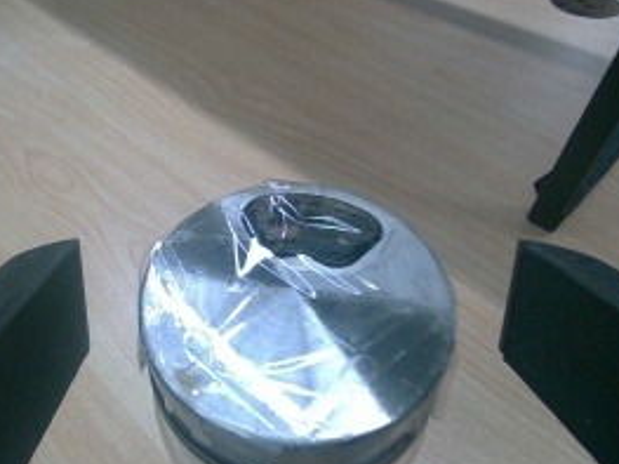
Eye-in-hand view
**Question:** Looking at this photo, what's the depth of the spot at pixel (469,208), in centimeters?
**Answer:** 28.3 cm

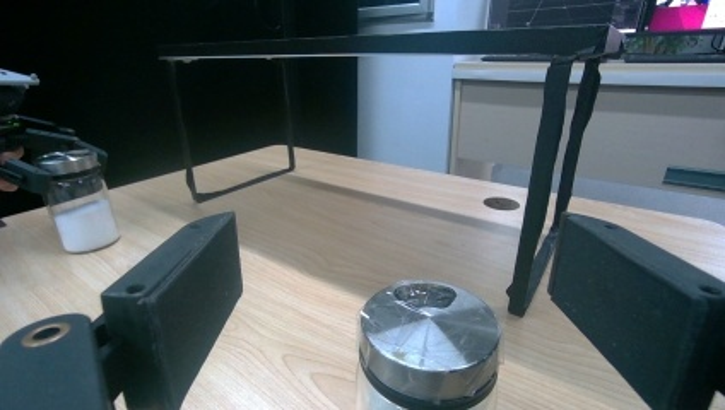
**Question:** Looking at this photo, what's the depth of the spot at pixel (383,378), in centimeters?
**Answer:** 16.7 cm

